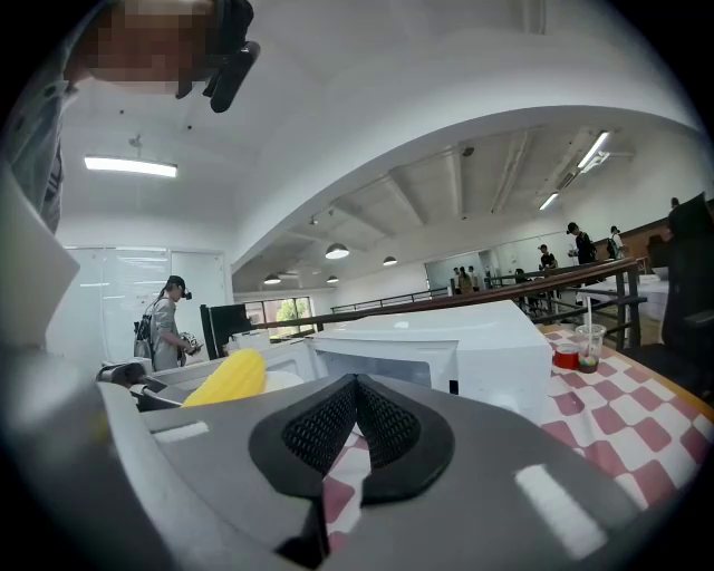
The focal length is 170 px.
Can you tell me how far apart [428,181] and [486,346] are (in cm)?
382.8

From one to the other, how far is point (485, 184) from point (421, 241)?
2.263 meters

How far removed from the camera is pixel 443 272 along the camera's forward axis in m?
4.470

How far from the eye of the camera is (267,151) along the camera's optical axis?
6.229 ft

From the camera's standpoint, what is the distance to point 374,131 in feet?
3.714

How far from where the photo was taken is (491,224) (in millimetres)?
3697

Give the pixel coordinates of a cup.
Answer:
[587,346]

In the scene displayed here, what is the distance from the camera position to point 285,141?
5.578 feet

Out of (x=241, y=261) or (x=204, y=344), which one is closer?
(x=204, y=344)

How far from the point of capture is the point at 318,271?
488.4 centimetres

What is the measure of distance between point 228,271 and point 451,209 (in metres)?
5.320

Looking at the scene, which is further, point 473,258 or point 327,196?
point 473,258

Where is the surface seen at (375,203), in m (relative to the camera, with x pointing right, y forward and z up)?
(0.382, 3.517, 1.845)

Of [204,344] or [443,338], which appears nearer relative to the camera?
[443,338]

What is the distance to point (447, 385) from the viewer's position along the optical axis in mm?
188

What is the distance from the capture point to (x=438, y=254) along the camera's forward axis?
444.3cm

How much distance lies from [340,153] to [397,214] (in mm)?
3027

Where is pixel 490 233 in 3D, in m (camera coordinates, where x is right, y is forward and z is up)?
(3.542, 3.737, 1.416)
